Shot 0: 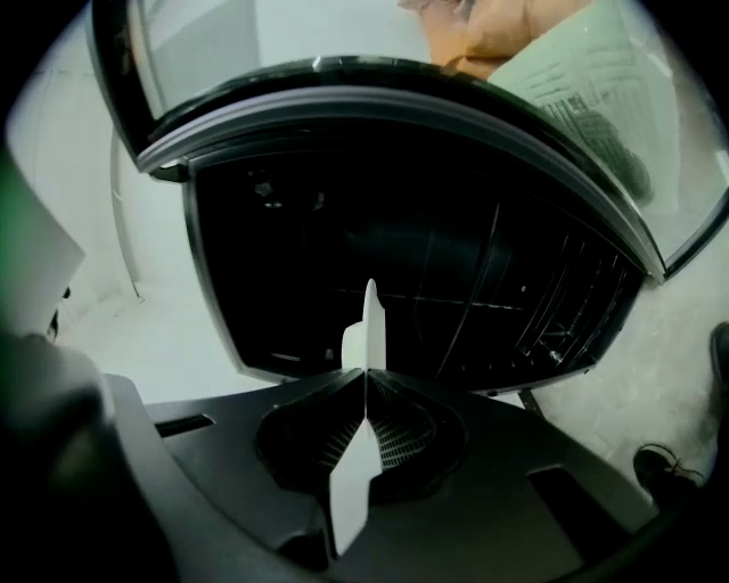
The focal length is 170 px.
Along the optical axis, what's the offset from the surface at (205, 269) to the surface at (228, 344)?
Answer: 69 mm.
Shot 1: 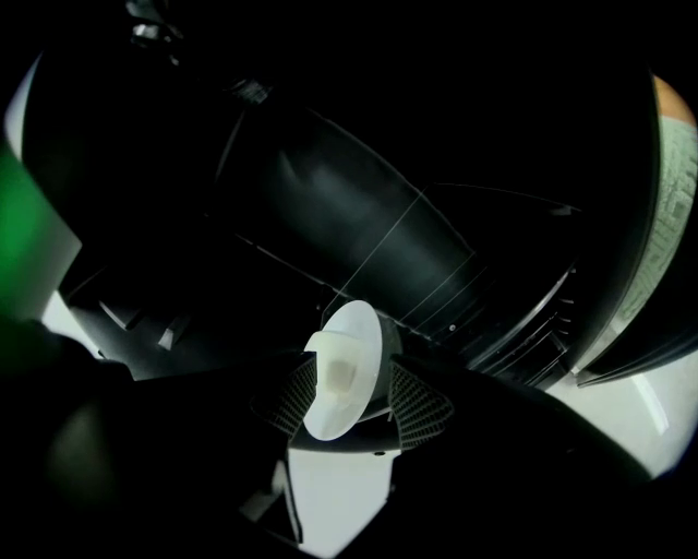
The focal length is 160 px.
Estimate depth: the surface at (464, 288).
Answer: 426 mm.
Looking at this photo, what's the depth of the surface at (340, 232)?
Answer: 342 mm.
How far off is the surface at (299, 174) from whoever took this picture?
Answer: 274 mm.
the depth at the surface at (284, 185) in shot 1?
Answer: 284 mm.
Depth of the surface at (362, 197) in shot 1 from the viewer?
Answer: 299 mm.
